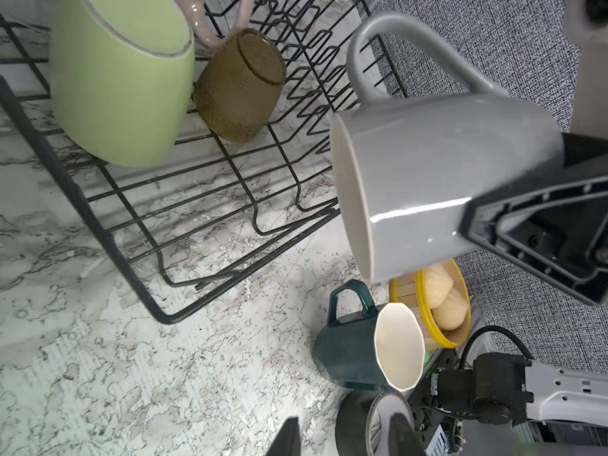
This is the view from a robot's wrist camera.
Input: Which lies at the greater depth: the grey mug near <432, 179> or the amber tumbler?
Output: The amber tumbler.
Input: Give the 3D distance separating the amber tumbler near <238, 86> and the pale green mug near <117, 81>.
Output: Approx. 11 cm.
